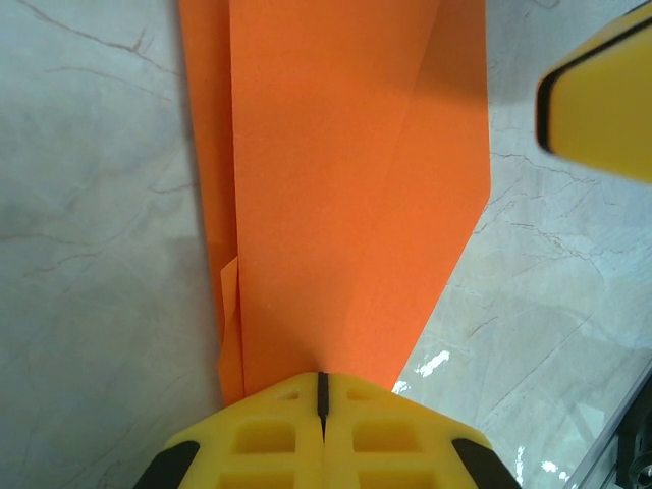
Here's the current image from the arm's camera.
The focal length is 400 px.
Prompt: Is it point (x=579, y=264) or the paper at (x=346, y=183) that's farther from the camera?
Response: point (x=579, y=264)

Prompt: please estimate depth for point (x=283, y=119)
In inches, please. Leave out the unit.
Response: 3.0

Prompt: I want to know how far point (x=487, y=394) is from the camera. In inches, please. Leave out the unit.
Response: 5.9

